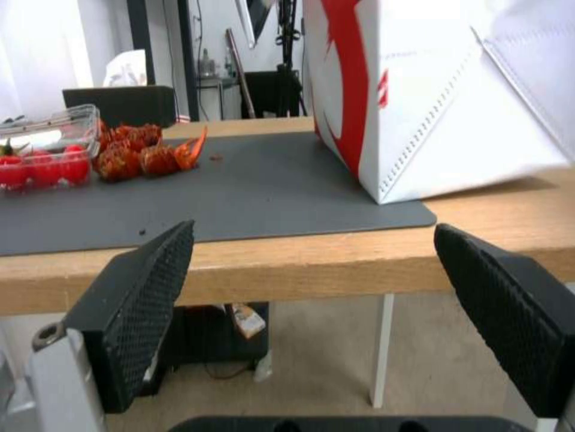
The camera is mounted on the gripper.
| the point at (557, 119) depth value | 26.6 centimeters. |
| depth difference (the point at (527, 190) farther than the point at (517, 368)) | 21.1 centimeters. |
| measured depth of the point at (366, 287) | 19.8 centimeters. |
